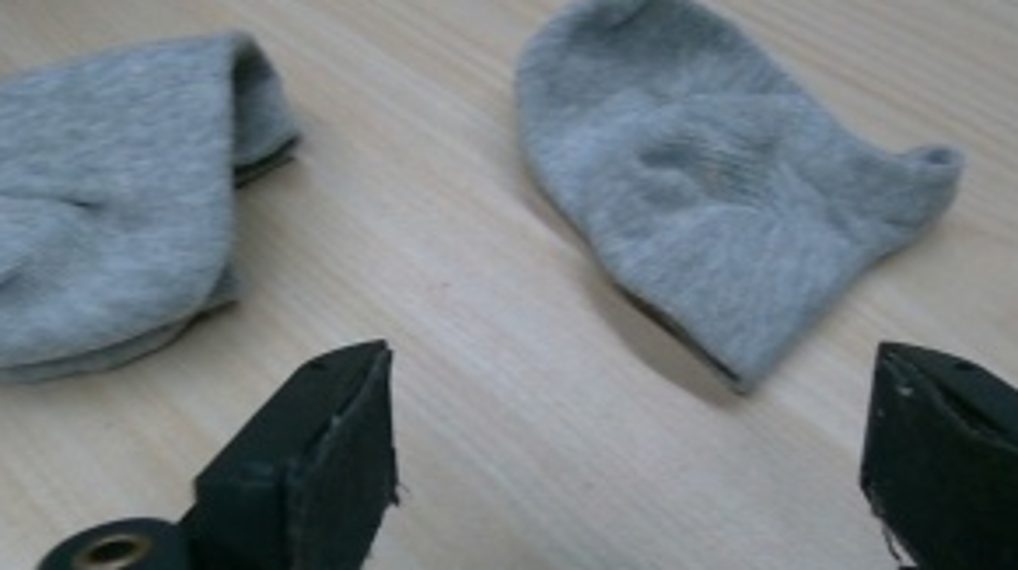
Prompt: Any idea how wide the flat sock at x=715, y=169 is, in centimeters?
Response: ~9.3 cm

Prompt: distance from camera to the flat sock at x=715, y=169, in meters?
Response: ~0.173 m

